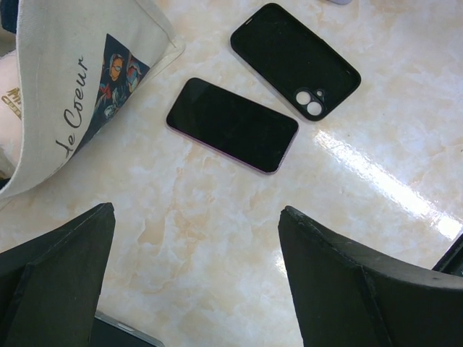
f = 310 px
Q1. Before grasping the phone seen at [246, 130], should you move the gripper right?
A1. yes

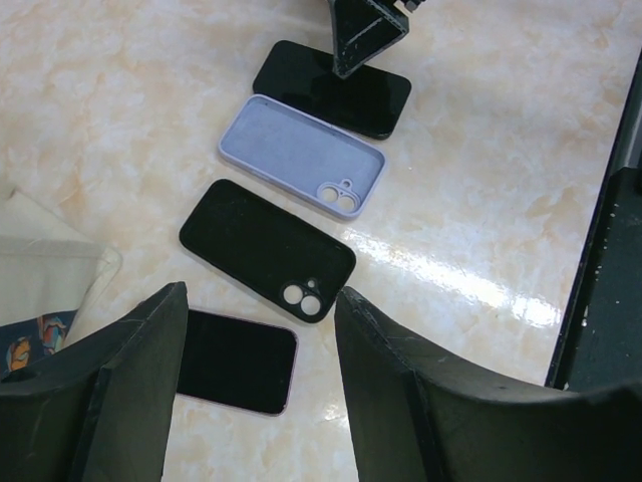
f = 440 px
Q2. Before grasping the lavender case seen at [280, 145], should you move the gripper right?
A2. yes

